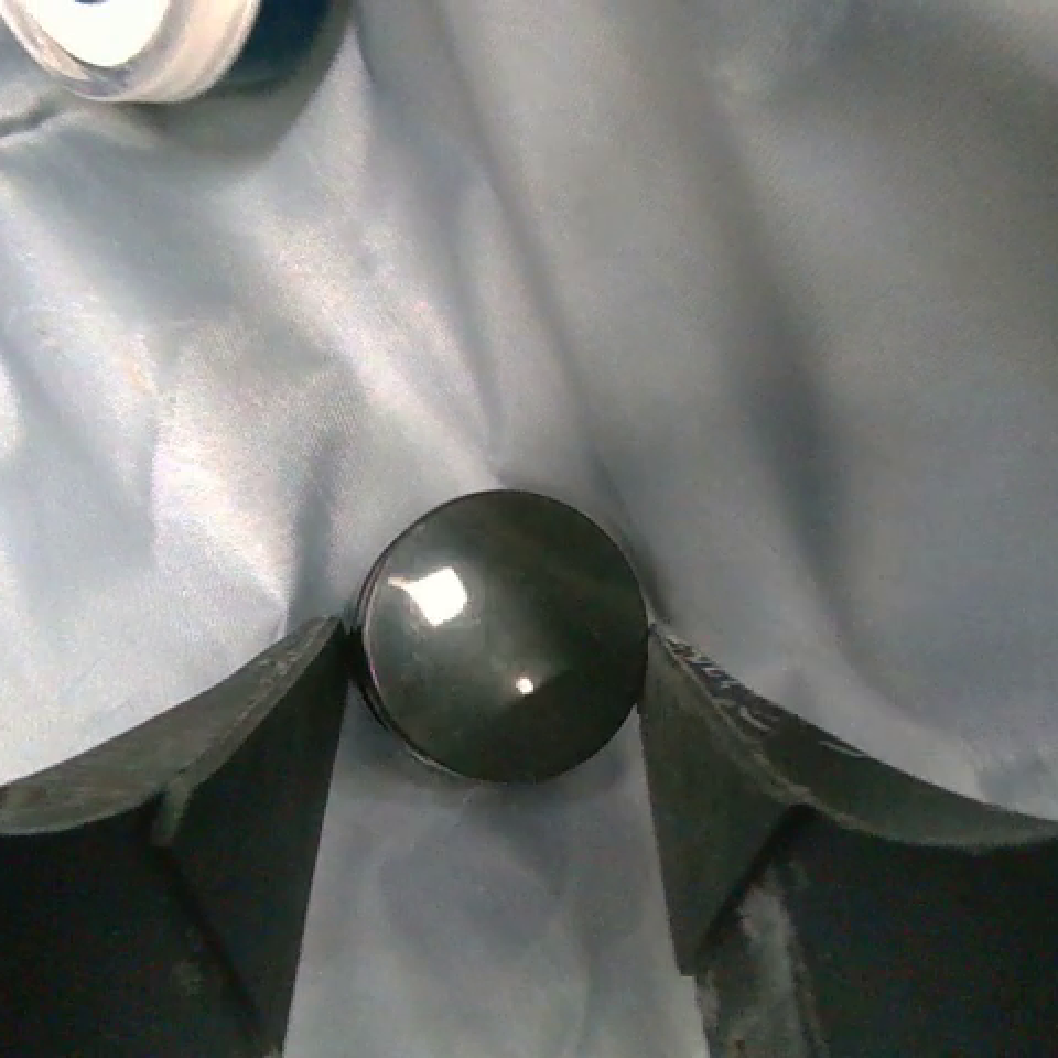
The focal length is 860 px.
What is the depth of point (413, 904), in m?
0.163
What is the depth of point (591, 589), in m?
0.133
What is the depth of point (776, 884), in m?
0.075
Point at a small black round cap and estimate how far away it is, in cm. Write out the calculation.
Position in the image: (501, 616)
Edge pixels: (502, 492), (502, 781)
Span in pixels = 781 - 492 = 289 px
Real span ~ 4.4 cm
Distance from the camera = focal length * real span / span in pixels = 860 * 4.4 / 289 = 13.1 cm
